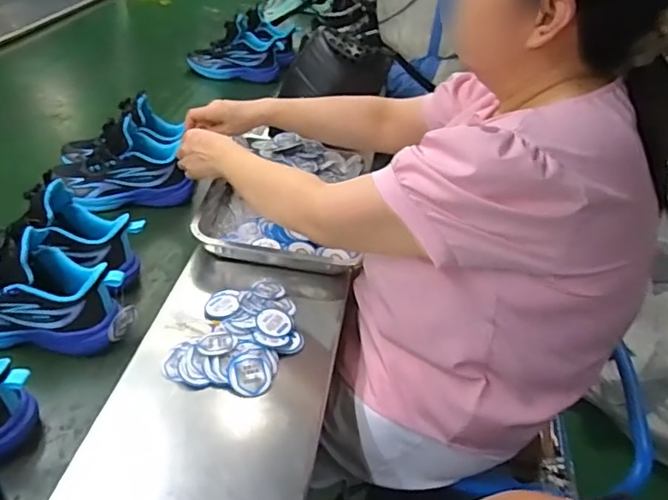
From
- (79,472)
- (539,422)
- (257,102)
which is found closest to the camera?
(79,472)

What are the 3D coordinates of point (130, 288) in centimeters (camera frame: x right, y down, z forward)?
(-29.0, 5.4, 77.0)

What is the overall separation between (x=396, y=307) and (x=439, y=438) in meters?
0.175

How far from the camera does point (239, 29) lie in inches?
51.72

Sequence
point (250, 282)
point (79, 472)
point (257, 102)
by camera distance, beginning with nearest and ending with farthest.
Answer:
point (79, 472) < point (250, 282) < point (257, 102)

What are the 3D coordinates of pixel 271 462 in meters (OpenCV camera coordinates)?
(-0.066, 0.219, 0.576)

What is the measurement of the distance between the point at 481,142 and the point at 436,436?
383 mm

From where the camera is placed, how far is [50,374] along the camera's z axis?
63.9 cm

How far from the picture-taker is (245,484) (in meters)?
0.556

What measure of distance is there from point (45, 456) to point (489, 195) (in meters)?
0.527

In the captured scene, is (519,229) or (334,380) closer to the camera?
(519,229)

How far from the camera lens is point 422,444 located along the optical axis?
71.9 centimetres

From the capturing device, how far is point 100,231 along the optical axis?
0.746 m

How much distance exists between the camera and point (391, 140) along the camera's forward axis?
0.891 metres

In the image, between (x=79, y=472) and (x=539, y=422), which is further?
(x=539, y=422)

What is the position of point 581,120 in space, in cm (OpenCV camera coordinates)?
(24.4, -13.0, 55.5)

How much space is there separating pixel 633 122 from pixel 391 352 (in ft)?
1.249

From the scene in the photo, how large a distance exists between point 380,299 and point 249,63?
852mm

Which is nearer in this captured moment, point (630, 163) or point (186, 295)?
point (630, 163)

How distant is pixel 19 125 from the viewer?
4.876ft

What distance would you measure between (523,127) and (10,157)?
1.372m

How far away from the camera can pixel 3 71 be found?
1.422 m

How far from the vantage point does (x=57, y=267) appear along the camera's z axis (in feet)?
2.166
